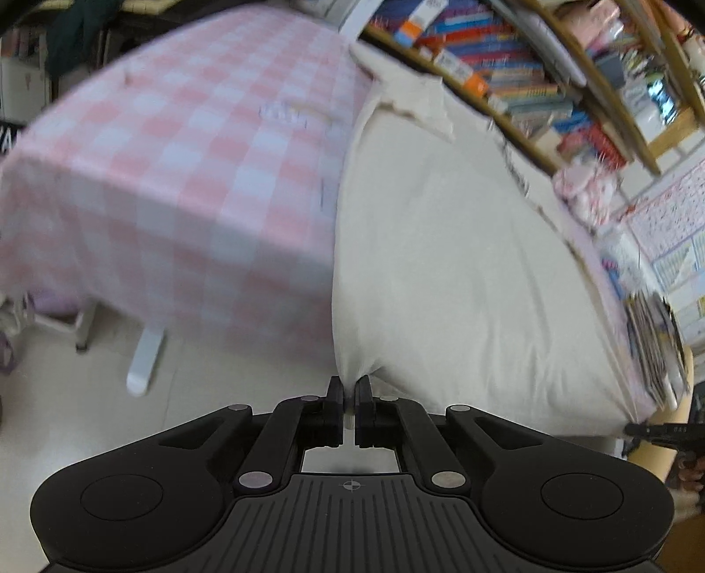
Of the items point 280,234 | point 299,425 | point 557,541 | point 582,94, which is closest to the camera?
point 557,541

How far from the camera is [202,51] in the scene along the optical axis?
23.2 cm

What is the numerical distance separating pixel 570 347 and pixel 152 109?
46.1cm

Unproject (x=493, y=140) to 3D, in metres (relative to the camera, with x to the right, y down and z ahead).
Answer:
(0.282, -0.338, 0.564)

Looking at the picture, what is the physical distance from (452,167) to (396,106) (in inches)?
4.10

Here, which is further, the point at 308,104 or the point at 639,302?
the point at 639,302

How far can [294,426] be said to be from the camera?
0.084 m

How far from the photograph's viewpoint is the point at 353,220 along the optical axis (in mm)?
210

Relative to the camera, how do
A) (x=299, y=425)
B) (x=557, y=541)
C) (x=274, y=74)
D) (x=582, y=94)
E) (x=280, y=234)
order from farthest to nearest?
(x=582, y=94)
(x=274, y=74)
(x=280, y=234)
(x=299, y=425)
(x=557, y=541)

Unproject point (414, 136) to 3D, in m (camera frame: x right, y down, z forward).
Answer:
(0.071, -0.198, 0.344)

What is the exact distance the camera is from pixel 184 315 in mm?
218

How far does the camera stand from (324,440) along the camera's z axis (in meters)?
0.100

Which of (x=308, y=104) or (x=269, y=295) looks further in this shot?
(x=308, y=104)

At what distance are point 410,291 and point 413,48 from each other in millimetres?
618

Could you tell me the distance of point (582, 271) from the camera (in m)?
0.498

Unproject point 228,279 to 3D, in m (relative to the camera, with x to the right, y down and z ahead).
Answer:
(-0.074, -0.017, 0.187)

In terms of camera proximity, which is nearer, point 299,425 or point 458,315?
point 299,425

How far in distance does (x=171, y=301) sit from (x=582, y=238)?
841 millimetres

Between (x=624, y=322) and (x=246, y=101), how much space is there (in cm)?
85.0

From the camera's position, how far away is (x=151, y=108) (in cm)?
17.1

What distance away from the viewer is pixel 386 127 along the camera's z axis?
1.040ft

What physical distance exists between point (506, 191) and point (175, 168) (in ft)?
1.431

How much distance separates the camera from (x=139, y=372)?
60.3 cm
